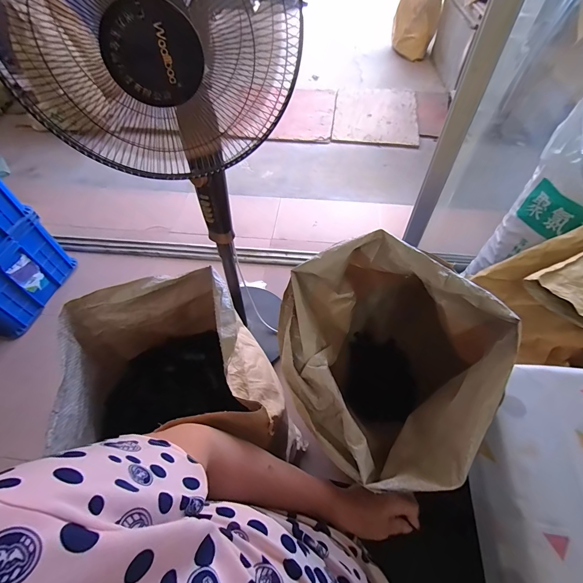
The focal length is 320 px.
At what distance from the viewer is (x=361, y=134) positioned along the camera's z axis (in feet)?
6.403

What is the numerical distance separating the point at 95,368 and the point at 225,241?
423 mm

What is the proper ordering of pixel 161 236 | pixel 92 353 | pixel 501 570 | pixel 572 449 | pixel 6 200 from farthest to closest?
pixel 161 236, pixel 6 200, pixel 92 353, pixel 572 449, pixel 501 570

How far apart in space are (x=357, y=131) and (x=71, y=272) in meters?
1.728

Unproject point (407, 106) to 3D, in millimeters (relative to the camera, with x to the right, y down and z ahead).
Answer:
(741, -1178, 2029)

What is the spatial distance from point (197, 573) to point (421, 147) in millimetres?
2103

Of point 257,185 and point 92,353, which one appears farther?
point 257,185

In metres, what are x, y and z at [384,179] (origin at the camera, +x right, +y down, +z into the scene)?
(0.505, -0.608, 1.723)

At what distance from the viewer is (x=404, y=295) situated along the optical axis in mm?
915

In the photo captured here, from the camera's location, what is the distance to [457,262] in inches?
48.90

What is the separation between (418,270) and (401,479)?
27.3 cm

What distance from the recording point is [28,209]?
1.138 metres

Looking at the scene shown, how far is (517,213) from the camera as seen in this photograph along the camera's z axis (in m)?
0.903

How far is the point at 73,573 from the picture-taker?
0.145 meters

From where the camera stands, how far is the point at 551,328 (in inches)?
31.66

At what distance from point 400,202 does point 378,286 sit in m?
0.850

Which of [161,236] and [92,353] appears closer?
[92,353]

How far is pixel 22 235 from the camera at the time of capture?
3.719ft

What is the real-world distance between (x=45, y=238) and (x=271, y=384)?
3.742 feet

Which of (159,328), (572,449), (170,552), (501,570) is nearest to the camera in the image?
(170,552)

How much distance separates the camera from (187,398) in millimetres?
611

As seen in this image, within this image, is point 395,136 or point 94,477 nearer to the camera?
point 94,477

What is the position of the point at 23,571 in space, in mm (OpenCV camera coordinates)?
(-115, 120, 136)
